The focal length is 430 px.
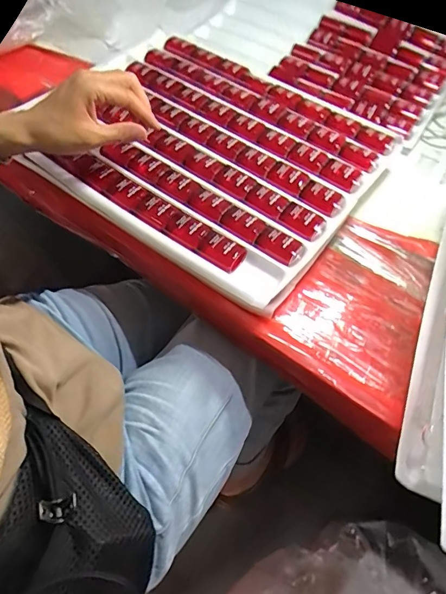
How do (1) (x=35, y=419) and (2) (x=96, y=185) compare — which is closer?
(1) (x=35, y=419)

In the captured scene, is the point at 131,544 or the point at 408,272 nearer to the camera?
the point at 131,544

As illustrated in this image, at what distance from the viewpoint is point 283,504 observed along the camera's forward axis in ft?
2.768

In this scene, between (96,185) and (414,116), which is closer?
(96,185)

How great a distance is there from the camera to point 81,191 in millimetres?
466

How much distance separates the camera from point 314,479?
818mm

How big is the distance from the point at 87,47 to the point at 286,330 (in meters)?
0.574

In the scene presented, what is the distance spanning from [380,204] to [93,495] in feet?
1.848

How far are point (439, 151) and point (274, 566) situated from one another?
0.615 metres

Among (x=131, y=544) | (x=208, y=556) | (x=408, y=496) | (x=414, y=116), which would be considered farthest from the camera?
(x=208, y=556)

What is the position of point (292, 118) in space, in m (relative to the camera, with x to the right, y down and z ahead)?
(0.083, -0.215, 0.517)

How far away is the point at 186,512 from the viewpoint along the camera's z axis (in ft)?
1.283

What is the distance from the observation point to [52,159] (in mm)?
473

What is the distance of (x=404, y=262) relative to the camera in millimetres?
470

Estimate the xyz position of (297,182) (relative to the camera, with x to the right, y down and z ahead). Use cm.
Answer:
(8.2, -12.7, 47.2)

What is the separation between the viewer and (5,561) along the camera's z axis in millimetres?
250

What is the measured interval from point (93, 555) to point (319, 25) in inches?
31.28

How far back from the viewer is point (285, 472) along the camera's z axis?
2.790 feet

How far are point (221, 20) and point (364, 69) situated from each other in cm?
29.2

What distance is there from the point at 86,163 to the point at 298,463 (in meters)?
0.665

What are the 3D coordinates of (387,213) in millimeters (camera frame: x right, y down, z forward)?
(255, -130, 663)

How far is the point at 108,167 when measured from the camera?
46.5 centimetres

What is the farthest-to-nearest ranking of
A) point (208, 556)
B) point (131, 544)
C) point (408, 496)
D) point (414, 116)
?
point (208, 556), point (408, 496), point (414, 116), point (131, 544)
